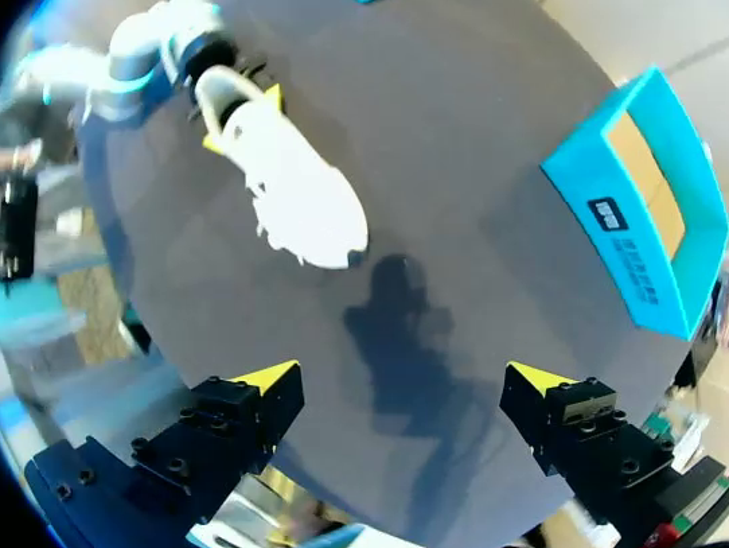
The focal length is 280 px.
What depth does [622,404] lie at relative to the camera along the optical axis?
1.161 feet

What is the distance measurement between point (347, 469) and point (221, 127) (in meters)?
0.536

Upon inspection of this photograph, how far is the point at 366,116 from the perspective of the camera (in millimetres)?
341

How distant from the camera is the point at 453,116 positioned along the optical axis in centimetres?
33.4

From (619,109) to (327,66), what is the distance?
15.89 inches

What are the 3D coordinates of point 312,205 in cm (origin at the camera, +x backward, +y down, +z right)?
(-27.8, -6.9, -5.3)

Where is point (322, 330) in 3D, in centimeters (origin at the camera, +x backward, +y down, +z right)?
(-36.8, 7.4, -5.7)

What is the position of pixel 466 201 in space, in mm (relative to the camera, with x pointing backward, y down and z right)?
(-344, -95, 131)

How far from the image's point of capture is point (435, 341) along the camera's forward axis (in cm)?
36.1

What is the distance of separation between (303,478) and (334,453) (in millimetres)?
95

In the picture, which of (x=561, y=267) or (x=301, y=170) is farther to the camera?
(x=561, y=267)

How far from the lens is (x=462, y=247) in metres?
0.349

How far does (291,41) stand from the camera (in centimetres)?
33.4

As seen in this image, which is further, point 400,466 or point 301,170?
point 400,466

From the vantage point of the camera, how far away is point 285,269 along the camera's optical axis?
36.4cm

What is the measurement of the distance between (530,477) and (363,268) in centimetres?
51.4

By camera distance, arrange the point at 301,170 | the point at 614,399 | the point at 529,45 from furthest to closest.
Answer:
1. the point at 529,45
2. the point at 301,170
3. the point at 614,399

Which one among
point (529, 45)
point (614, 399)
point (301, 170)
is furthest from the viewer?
point (529, 45)

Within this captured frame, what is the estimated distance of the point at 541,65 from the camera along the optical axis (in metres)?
0.313

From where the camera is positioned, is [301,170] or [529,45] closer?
[301,170]

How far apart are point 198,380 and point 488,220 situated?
507mm

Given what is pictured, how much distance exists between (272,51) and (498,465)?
2.612 feet

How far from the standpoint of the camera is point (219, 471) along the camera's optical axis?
0.050 m
